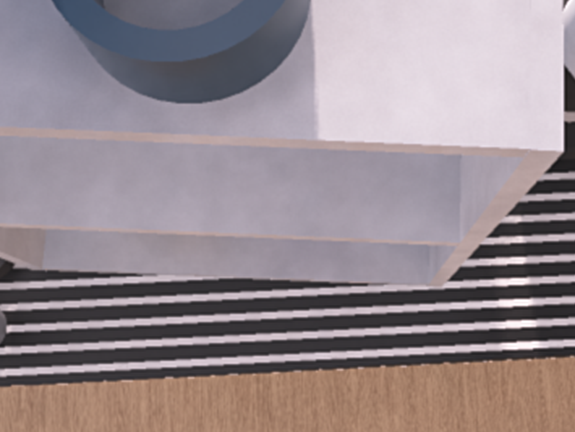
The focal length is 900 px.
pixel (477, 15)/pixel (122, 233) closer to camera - Pixel (477, 15).
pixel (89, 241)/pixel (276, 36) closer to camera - Pixel (276, 36).
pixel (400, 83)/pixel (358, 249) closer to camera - Pixel (400, 83).
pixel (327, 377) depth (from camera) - 159.0 centimeters.
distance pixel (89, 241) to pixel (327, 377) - 82.3 centimeters.
